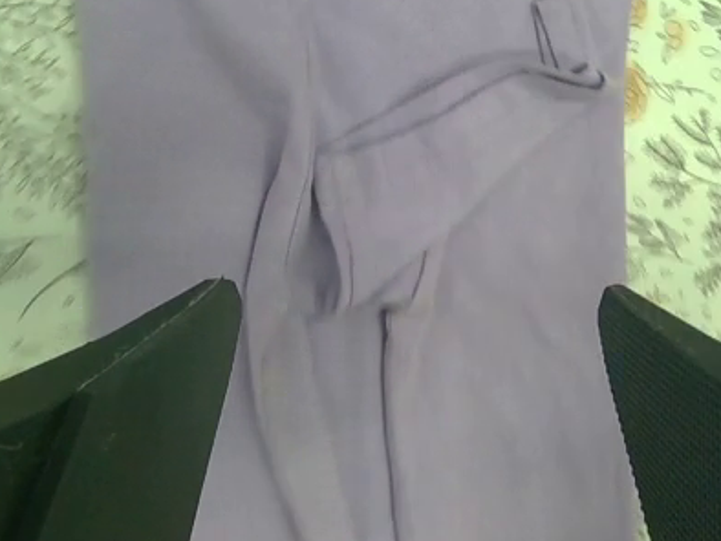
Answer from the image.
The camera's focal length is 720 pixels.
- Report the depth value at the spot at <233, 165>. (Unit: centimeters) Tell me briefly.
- That's 27.2 cm.
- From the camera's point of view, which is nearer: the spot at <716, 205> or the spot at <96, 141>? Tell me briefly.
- The spot at <96, 141> is closer to the camera.
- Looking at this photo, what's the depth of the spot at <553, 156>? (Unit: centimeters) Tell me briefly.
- The spot at <553, 156> sits about 30.1 cm away.
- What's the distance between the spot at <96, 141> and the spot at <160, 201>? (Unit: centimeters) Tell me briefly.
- They're about 3.0 cm apart.
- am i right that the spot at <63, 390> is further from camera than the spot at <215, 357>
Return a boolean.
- False
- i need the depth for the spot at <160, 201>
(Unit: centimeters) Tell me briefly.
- 26.6 cm from the camera.
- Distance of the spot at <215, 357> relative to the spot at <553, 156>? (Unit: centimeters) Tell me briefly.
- Somewhere around 20.7 cm.
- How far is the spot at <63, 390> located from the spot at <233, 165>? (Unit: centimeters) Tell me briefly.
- Just about 18.9 cm.
